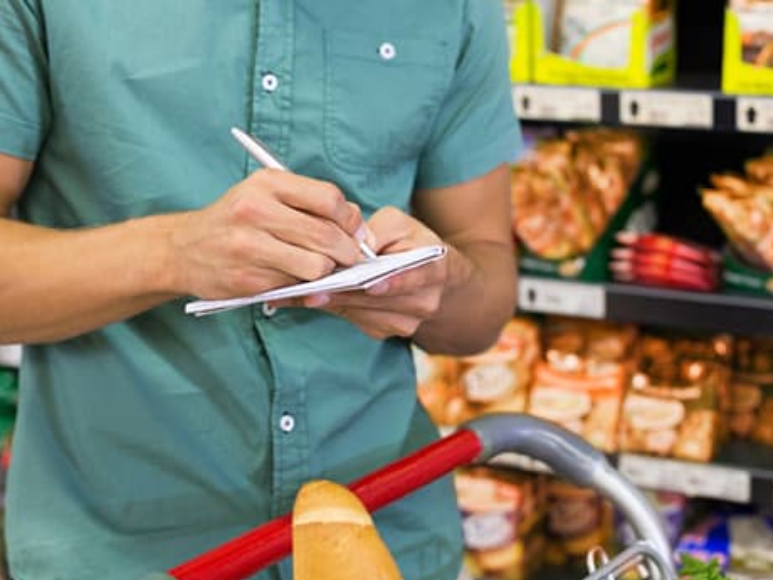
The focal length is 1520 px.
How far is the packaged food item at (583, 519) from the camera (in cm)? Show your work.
Edges: (566, 481), (566, 560)
Actual size ≈ 16.3 cm
Size in pixels = 560 - 481 = 79 px
Depth = focal length × actual size / size in pixels = 1520 × 16.3 / 79 = 313.6 cm
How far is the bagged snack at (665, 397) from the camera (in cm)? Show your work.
Edges: (671, 337), (671, 458)
Actual size ≈ 23.0 cm
Size in pixels = 458 - 337 = 121 px
Depth = focal length × actual size / size in pixels = 1520 × 23.0 / 121 = 288.9 cm
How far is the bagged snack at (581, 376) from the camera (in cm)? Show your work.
Edges: (626, 325), (604, 451)
Actual size ≈ 24.9 cm
Size in pixels = √((626 - 604)² + (451 - 325)²) = 128 px
Depth = focal length × actual size / size in pixels = 1520 × 24.9 / 128 = 295.7 cm
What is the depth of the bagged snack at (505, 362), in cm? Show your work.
Edges: (517, 316), (516, 411)
Actual size ≈ 18.8 cm
Size in pixels = √((517 - 516)² + (411 - 316)²) = 95 px
Depth = focal length × actual size / size in pixels = 1520 × 18.8 / 95 = 300.8 cm
